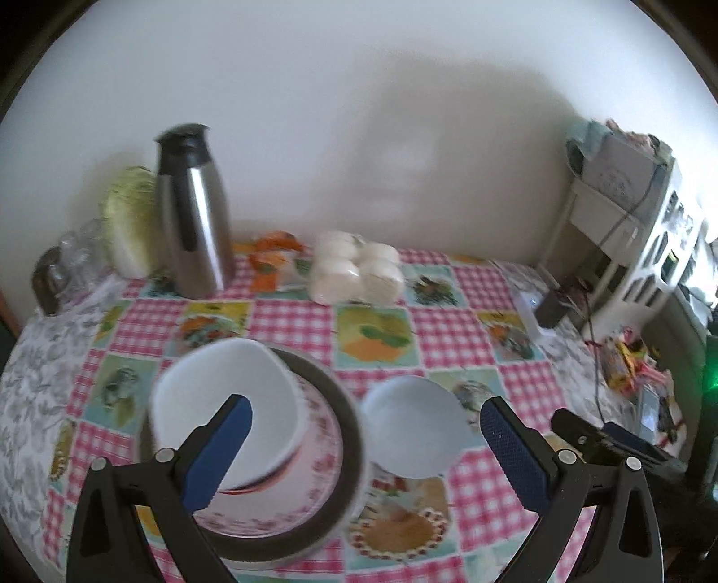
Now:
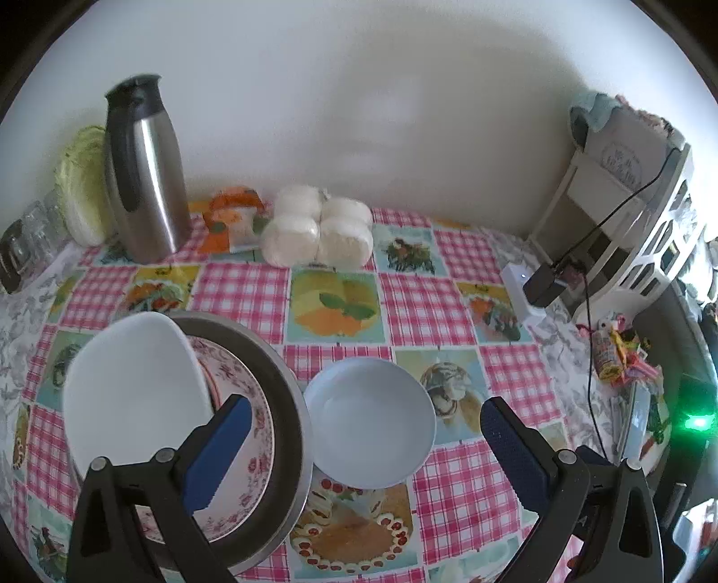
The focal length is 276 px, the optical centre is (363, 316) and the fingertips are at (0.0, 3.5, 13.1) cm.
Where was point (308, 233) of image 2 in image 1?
[350, 275]
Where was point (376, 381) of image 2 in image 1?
[416, 395]
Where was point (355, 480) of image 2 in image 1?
[404, 474]
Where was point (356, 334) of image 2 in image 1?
[394, 359]
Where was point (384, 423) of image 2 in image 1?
[423, 430]
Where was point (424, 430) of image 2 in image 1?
[456, 436]
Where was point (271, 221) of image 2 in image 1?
[316, 264]
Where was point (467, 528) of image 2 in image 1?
[497, 519]
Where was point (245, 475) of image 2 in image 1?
[309, 473]
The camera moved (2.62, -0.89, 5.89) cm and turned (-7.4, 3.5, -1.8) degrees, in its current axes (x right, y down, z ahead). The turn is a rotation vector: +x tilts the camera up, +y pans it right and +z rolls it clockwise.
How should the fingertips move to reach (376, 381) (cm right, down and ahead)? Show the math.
Match in image 1: (416, 395)
Lens distortion: too large to triangulate
Depth ≈ 24.7 cm
Right of the camera ≈ 1.1 cm
Down from the camera ≈ 6.0 cm
From the fingertips = (right, down, depth) − fingertips = (1.1, 6.0, 24.7) − (0.0, 3.5, 13.1) = (1.1, 2.5, 11.6) cm
Between the fingers? no
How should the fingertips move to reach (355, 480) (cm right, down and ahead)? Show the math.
Match in image 1: (404, 474)
Lens distortion: large, but it mostly cancels out here
Corrected for the turn = (404, 474) rotated by (7.4, -3.5, 1.8) degrees = (381, 430)
Parallax in y = 430 − 480 = -50 px
Pixels from centre = 430 − 316 = 114 px
Depth = (focal length × move down − pixels from centre × move ahead) ÷ parallax = (276 × (-0.89) − 114 × 5.89) ÷ (-50) = (-245.64 − 671.46) ÷ (-50) = -917.1 ÷ (-50) = 18.3 cm
Right of the camera ≈ -0.6 cm
Down from the camera ≈ 12.5 cm
From the fingertips = (right, down, depth) − fingertips = (-0.6, 12.5, 18.3) − (0.0, 3.5, 13.1) = (-0.6, 9.0, 5.2) cm
Between the fingers? no
